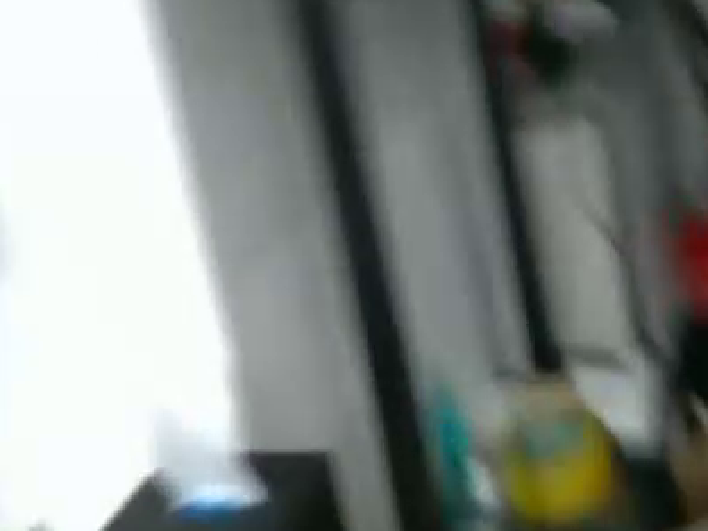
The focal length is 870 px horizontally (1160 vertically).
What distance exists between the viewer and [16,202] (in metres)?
0.932

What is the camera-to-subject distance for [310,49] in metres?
0.832

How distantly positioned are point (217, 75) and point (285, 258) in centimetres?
16.9

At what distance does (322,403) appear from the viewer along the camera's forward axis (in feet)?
3.179

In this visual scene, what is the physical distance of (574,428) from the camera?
1079mm

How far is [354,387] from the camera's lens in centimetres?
102.5

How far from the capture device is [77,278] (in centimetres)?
92.2

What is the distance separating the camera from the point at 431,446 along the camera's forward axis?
3.182 feet

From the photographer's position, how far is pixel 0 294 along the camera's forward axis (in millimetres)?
988

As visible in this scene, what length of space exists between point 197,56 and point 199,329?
205 millimetres

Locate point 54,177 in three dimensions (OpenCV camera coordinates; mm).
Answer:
(-317, -69, 897)

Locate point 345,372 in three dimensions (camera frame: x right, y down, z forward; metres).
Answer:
(-0.011, 0.090, 1.007)

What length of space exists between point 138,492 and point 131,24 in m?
0.344

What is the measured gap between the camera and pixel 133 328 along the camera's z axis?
2.966 ft

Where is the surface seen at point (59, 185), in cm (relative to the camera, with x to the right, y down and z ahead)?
(-31.2, -6.3, 89.8)

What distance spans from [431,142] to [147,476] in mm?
507
